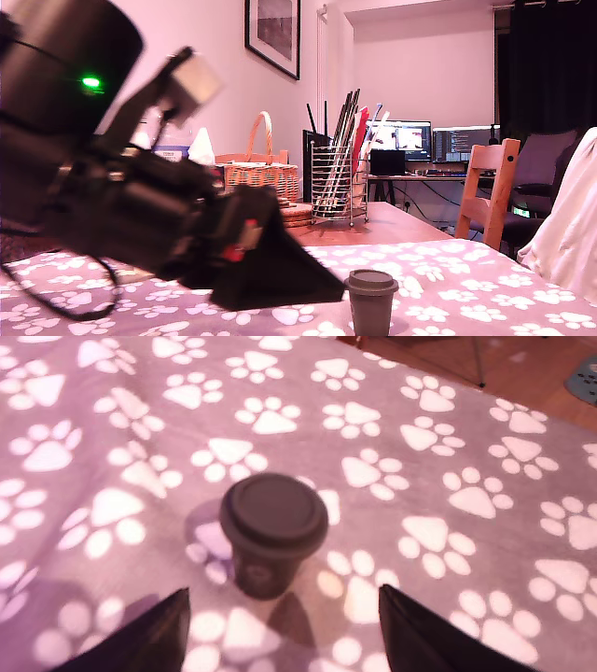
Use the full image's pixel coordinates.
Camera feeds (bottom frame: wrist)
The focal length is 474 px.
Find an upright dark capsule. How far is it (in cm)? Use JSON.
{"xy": [274, 533], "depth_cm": 14.2}
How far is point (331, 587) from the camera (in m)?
0.180
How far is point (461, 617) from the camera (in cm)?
17.8
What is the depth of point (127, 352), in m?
0.264
